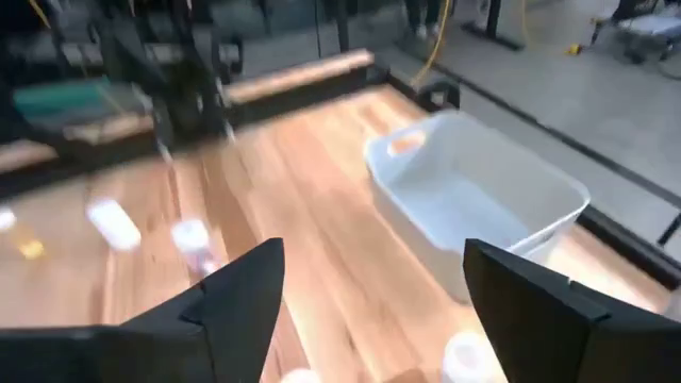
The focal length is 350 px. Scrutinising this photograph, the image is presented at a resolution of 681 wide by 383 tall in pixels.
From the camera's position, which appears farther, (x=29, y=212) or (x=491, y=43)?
(x=491, y=43)

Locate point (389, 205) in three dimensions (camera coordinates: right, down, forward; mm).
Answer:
(49, 14, 373)

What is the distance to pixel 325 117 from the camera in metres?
0.608

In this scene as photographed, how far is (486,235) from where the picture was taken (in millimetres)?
377

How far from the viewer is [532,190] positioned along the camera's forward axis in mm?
352

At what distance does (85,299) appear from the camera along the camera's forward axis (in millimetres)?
367

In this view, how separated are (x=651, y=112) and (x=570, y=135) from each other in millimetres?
590

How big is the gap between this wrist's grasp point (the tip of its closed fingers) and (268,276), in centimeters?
3.7

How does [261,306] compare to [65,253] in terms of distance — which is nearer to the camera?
[261,306]

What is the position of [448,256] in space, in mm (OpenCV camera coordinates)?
(89, 55, 295)

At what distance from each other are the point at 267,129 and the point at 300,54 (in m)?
2.770

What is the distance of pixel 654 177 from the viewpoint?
1659mm

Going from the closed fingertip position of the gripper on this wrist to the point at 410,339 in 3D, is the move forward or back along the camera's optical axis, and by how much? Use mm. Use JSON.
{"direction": "forward", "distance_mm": 192}

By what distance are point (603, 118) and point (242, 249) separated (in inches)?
95.76

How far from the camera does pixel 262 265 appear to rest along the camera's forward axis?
0.084 metres

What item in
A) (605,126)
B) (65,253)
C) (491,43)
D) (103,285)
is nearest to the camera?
(103,285)

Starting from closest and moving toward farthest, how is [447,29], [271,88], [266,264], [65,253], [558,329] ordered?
[558,329]
[266,264]
[65,253]
[271,88]
[447,29]

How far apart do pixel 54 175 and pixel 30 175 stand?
3.7cm

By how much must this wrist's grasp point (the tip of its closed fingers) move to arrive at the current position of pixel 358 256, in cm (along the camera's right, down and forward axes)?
(0.4, 5.1, 26.6)

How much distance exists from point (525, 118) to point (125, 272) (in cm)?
230.2

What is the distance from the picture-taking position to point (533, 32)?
3177 millimetres

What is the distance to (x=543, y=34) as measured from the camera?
3.138 meters

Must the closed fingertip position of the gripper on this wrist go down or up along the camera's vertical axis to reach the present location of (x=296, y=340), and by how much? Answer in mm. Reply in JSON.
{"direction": "down", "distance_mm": 116}

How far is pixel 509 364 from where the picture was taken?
82mm

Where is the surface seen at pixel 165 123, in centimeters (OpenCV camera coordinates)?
(-29.4, -11.4, 56.1)

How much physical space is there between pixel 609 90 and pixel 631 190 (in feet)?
3.543
